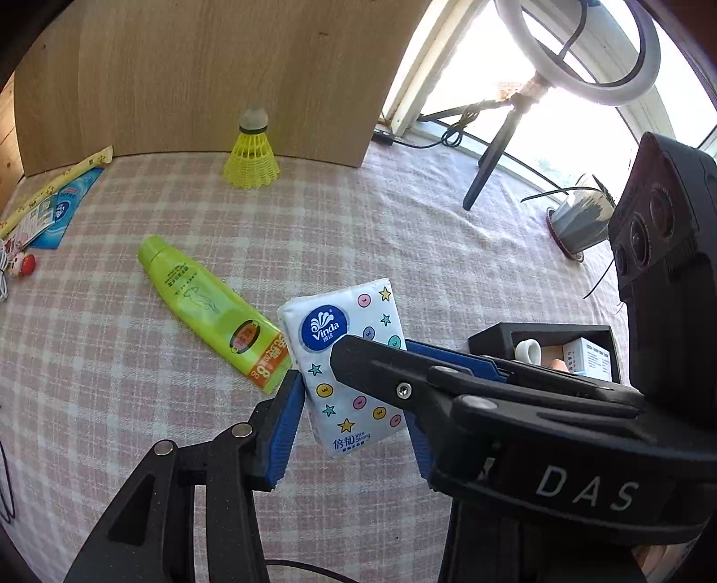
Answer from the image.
depth from camera for the spot at pixel 332,315
(Unit: centimetres) Answer: roughly 10.7 cm
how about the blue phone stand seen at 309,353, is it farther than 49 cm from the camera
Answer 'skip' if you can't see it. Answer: skip
depth of the tablecloth seen at 403,233
(Unit: centimetres)
Answer 'skip' if you can't see it. Answer: roughly 26.8 cm
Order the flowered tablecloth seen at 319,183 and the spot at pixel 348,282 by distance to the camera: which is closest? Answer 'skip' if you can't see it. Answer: skip
More than 9.5 cm between the camera and the spot at pixel 354,498? Answer: yes
